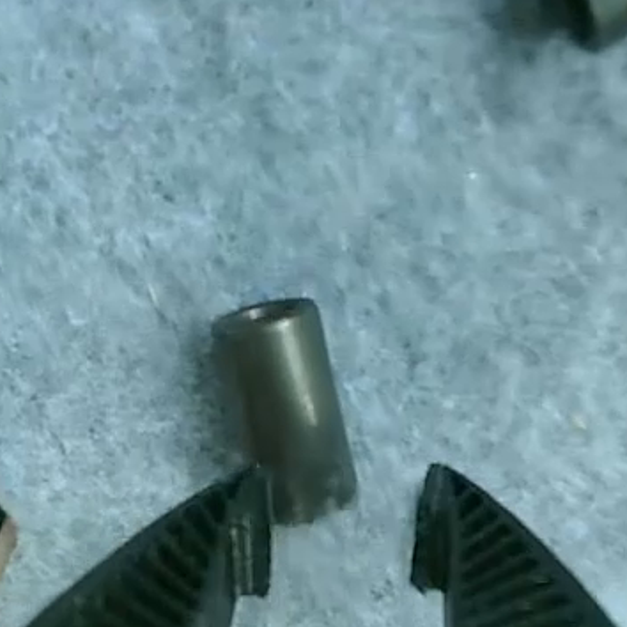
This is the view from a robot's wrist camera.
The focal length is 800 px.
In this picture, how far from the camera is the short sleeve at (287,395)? ~4.9 in.
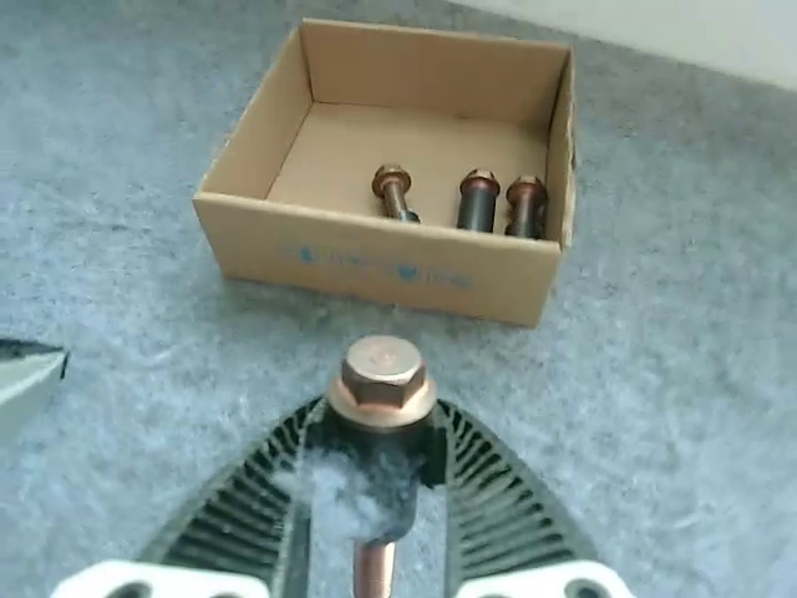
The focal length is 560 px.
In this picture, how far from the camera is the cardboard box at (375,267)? ~9.5 in.
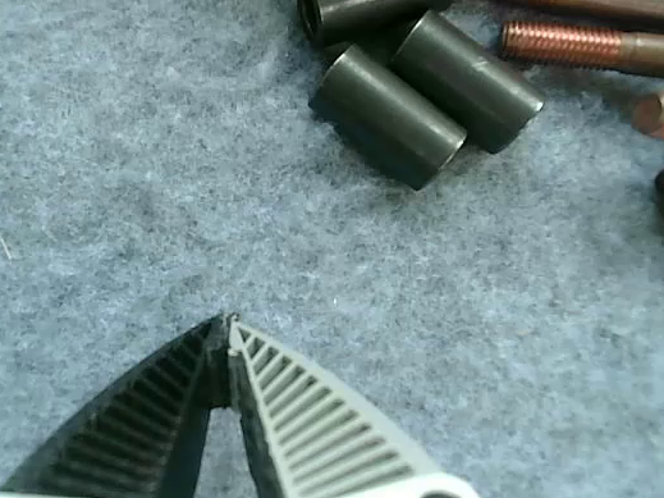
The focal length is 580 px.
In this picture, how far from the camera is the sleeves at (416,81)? ~5.3 in.
